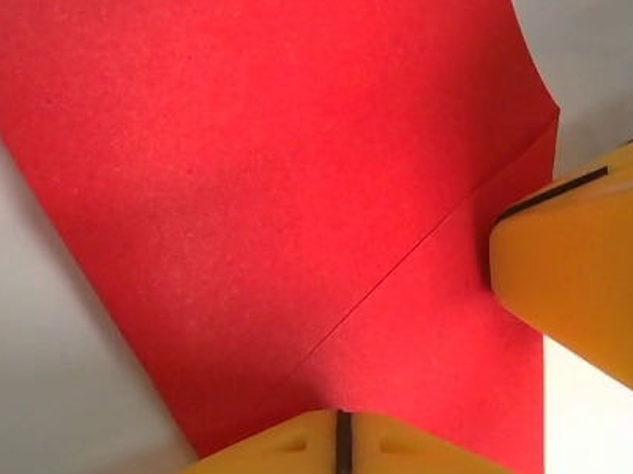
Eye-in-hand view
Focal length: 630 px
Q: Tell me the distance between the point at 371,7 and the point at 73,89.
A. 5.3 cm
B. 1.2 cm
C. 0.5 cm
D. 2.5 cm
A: A
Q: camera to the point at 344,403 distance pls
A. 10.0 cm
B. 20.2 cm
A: A
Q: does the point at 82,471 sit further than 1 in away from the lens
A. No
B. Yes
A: B
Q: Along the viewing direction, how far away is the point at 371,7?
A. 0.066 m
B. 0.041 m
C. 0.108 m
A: C
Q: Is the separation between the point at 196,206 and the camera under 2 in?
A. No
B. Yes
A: A
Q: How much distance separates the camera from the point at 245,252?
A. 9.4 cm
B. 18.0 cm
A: A
